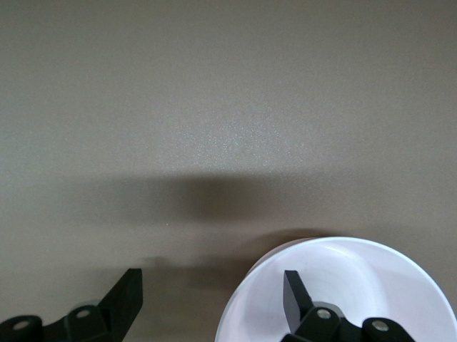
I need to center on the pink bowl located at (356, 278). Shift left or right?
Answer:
Right, I think.
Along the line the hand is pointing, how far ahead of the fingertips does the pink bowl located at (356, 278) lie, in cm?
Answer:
Close to 1.2 centimeters.
